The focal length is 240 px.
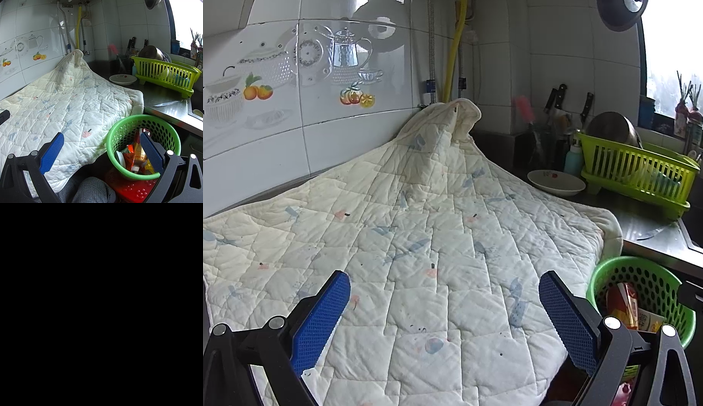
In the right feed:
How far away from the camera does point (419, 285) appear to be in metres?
0.324

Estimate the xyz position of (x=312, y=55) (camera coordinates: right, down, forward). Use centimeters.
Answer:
(-29.4, -31.6, 36.2)

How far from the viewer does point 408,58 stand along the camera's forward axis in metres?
0.570

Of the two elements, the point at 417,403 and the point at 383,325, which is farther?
the point at 383,325

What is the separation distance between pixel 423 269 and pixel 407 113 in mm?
461

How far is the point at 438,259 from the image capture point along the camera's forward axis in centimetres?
37.9

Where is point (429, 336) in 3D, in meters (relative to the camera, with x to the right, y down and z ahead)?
(-0.027, 0.157, 0.244)

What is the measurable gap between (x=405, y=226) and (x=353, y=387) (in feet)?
1.093

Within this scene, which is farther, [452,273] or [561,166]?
[561,166]

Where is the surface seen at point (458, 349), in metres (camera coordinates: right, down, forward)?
(0.007, 0.165, 0.229)

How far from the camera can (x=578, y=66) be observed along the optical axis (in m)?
0.749

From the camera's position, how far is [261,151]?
342 mm

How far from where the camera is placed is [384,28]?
18.67 inches

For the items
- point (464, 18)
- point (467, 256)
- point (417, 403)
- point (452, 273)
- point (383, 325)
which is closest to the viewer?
point (417, 403)

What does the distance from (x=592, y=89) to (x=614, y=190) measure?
463 millimetres

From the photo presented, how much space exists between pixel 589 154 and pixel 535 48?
571 mm

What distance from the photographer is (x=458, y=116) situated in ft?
1.914

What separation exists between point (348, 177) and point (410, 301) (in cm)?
33.2

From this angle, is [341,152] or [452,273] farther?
[341,152]

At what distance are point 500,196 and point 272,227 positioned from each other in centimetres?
53.2

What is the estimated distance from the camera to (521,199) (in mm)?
579

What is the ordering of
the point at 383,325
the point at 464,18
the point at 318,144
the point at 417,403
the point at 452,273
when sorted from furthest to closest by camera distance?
the point at 464,18, the point at 318,144, the point at 452,273, the point at 383,325, the point at 417,403

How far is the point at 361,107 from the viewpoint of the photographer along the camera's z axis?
50.7cm
